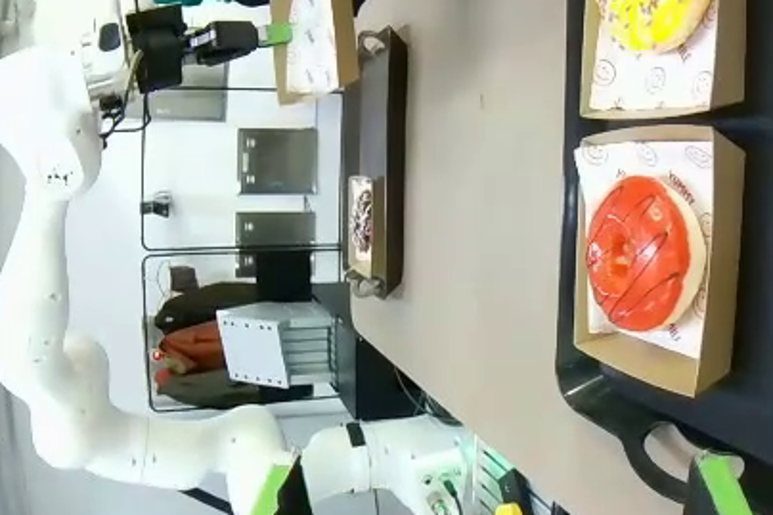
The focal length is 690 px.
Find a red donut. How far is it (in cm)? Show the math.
Position in the image: (643, 238)
Edge pixels: (645, 177), (645, 330)
Span in the image = 330 − 177 = 153 px
Real span ≈ 9.1 cm
Distance from the camera = focal length × real span / span in the image = 690 × 9.1 / 153 = 41.0 cm
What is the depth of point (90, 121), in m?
0.607
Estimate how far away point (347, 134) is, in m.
1.225
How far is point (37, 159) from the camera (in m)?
0.600
